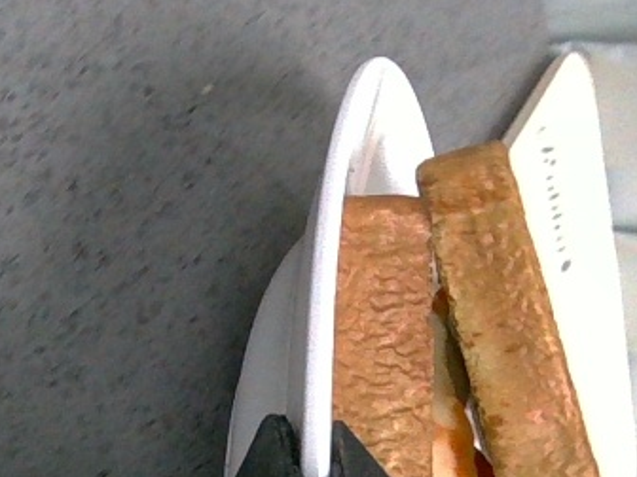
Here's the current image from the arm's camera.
From the look of it, pixel x=325, y=250 is 4.0 inches from the camera.
The distance separating pixel x=308, y=462 and pixel x=410, y=305 is roughly 1.6 inches.
With pixel x=522, y=337 set to zero depth, pixel x=61, y=125 sits at 1.3 inches.
